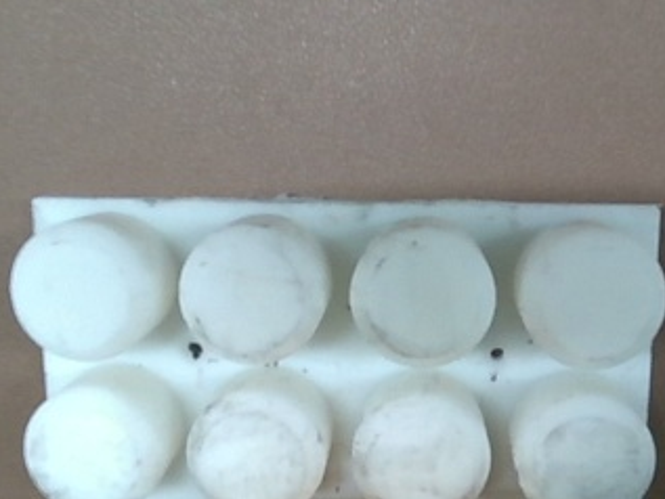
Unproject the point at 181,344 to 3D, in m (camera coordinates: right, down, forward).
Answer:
(-0.032, 0.020, 0.175)

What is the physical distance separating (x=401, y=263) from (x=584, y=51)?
59mm

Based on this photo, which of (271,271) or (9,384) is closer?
(271,271)

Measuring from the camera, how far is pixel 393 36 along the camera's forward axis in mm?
167

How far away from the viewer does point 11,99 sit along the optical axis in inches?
6.93

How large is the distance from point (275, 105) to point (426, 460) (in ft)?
0.257

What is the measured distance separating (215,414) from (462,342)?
5.0 cm

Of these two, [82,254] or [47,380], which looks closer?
[82,254]

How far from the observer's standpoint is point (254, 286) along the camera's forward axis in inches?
6.12

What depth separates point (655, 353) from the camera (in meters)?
0.172

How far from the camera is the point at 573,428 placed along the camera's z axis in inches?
6.11

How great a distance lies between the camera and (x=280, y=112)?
0.563 ft

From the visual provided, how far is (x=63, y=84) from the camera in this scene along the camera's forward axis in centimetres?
17.5

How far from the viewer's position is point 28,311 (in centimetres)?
15.9

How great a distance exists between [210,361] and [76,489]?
0.118ft

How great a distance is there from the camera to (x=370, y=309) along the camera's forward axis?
15.5 centimetres

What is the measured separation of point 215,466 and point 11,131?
0.082 m

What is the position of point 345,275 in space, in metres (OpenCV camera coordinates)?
(0.003, 0.006, 0.169)

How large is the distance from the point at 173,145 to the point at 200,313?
1.54 inches

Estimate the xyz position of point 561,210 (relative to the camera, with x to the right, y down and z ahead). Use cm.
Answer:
(4.8, -0.8, 16.7)
